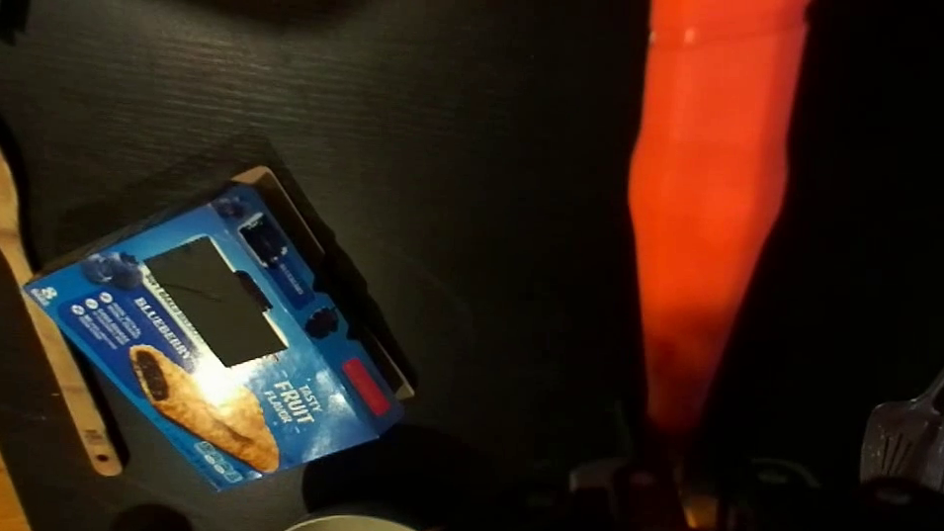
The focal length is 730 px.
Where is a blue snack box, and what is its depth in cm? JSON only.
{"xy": [184, 303], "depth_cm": 46.0}
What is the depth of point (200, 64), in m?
0.419
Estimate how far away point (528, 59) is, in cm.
41.9
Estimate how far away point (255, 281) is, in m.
0.453
